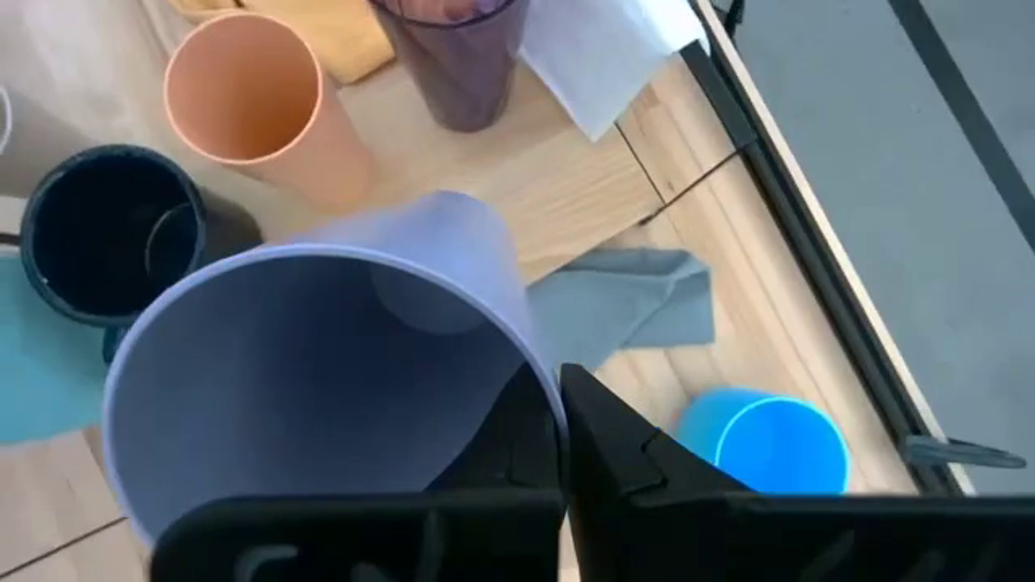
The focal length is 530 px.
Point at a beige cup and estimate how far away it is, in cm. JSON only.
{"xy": [256, 113], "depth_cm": 30.8}
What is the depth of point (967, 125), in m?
1.306
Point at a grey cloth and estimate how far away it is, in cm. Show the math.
Pixel: (626, 299)
Edge pixels: (610, 250), (633, 346)
Size in pixels = sqrt((633 - 610)^2 + (346 - 250)^2) = 99 px
True size ≈ 7.8 cm
Distance = focal length * true size / size in pixels = 530 * 7.8 / 99 = 41.8 cm
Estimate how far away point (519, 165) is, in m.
0.389
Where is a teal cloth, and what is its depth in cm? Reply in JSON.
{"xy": [52, 387], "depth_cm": 29.2}
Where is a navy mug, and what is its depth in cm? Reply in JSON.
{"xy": [123, 227], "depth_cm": 34.6}
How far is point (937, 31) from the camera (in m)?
1.316
